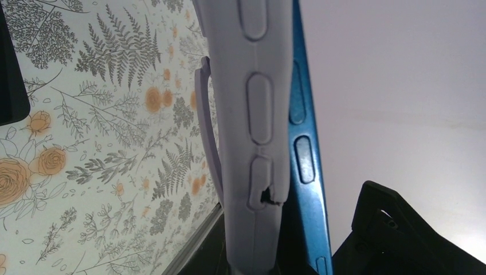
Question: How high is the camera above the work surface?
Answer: It's 23.5 centimetres up.

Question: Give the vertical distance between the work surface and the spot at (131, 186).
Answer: Its height is 0.0 centimetres.

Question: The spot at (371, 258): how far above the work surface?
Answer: It's 28.1 centimetres up.

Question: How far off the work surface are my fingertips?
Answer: The tips are 21.6 centimetres up.

